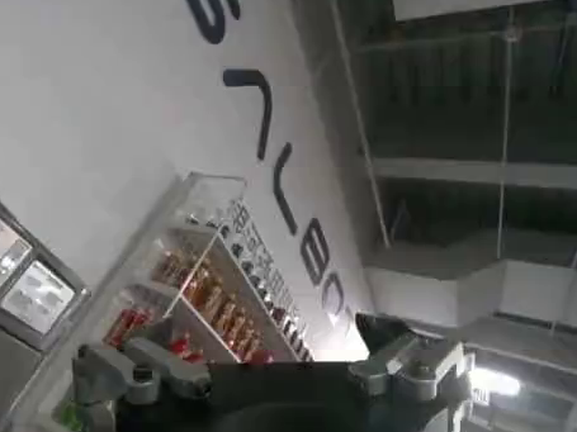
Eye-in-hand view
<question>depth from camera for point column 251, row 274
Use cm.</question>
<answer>218.6</answer>
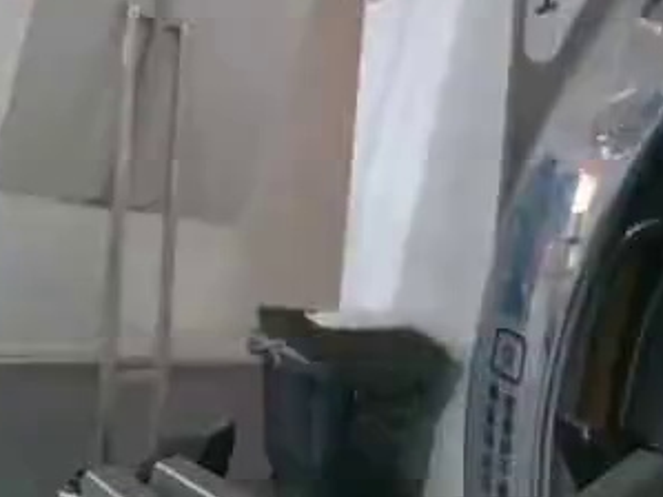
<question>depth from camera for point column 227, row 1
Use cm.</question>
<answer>153.1</answer>
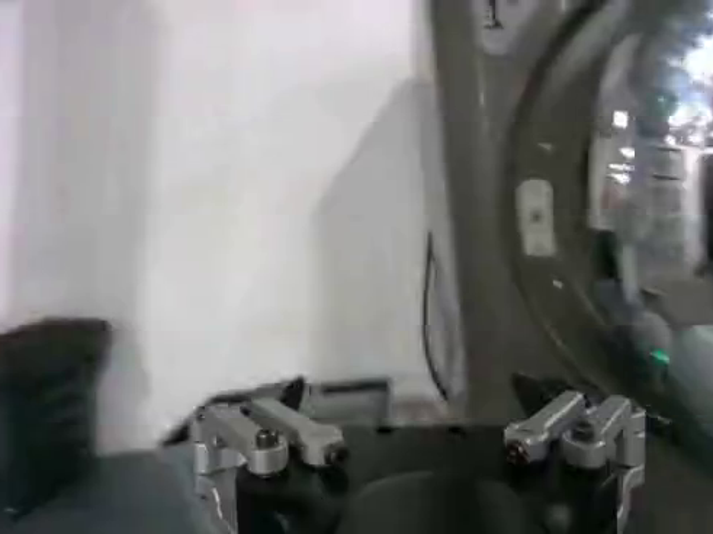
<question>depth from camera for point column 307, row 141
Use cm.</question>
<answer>138.9</answer>
